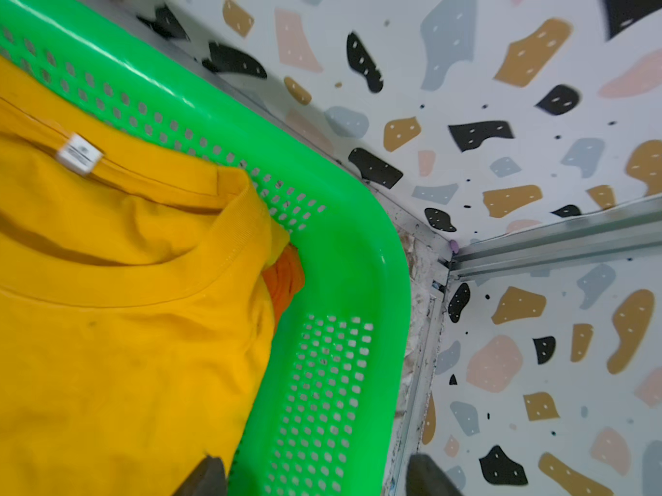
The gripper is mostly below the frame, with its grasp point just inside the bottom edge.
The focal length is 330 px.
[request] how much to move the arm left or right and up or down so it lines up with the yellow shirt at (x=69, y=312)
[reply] Adjust 12.2 centimetres to the left and 0.8 centimetres up.
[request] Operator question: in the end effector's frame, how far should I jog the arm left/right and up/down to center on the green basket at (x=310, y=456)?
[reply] To center the green basket at (x=310, y=456) on the tool axis, the gripper moves 0.6 centimetres to the left and 9.4 centimetres down.
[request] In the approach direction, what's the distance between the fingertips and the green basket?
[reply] The green basket: 7.7 centimetres.
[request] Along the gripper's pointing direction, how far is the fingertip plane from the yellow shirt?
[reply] The yellow shirt is 7.2 centimetres ahead.
